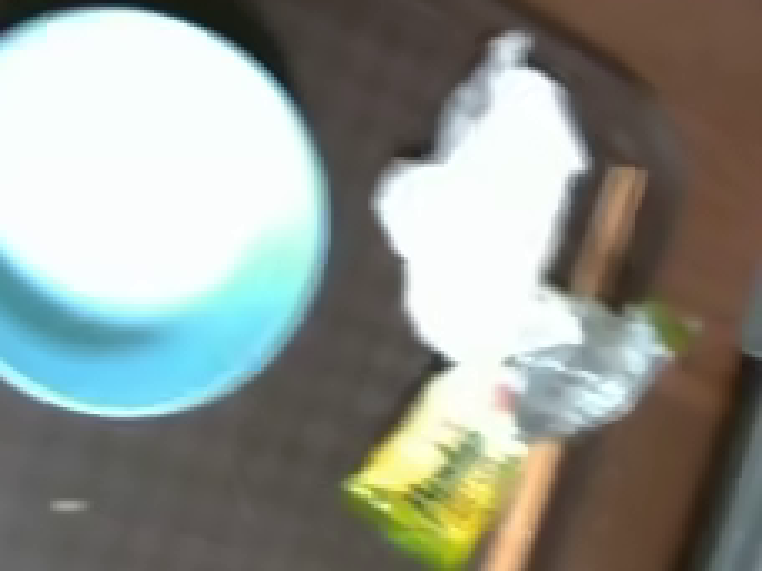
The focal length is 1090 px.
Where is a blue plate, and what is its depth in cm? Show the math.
Location: (111, 165)
Endpoints: (116, 8), (116, 415)
Size in pixels = 415 - 8 = 407 px
Physical size ≈ 12.2 cm
Depth = focal length · physical size / size in pixels = 1090 · 12.2 / 407 = 32.7 cm
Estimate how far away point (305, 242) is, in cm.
35.4
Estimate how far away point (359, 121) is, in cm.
40.6
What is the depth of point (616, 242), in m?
0.47
